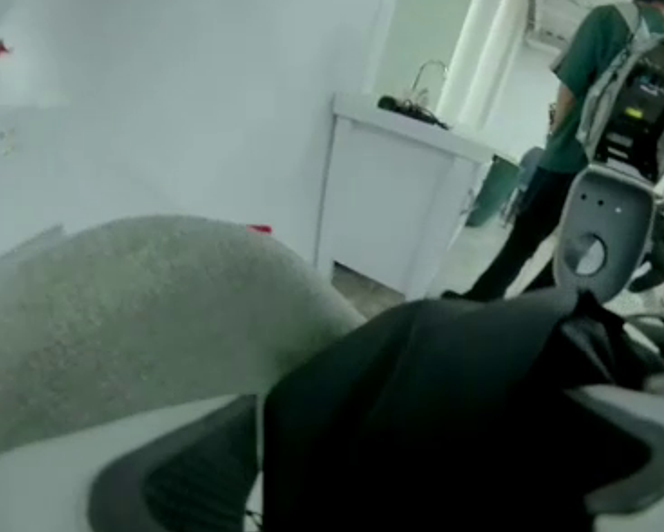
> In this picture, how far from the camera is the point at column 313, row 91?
0.775 meters.
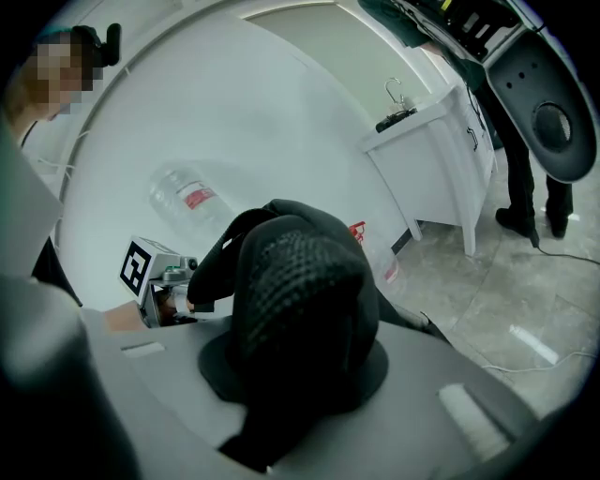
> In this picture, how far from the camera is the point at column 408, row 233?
0.938 meters.
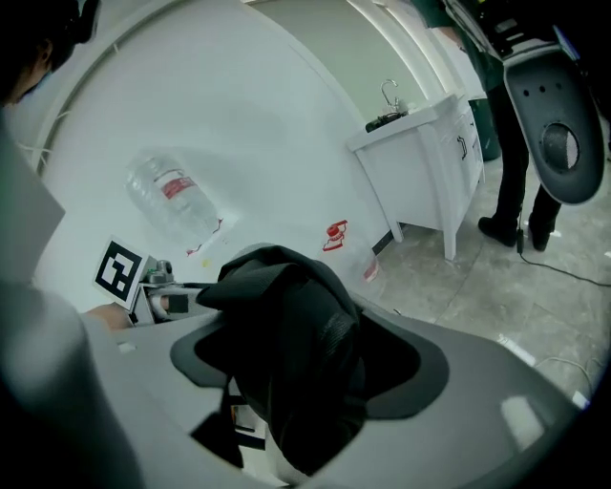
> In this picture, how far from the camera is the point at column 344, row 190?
0.853 meters.
